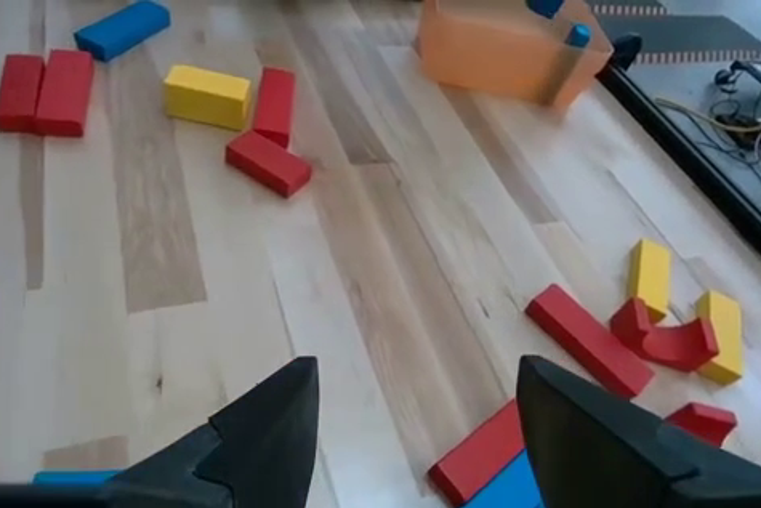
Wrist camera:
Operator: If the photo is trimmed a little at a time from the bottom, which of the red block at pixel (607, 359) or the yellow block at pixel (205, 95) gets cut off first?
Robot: The red block.
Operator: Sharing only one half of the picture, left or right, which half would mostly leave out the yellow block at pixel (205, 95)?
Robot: Right.
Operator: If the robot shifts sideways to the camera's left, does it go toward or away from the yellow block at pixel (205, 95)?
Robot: Toward.
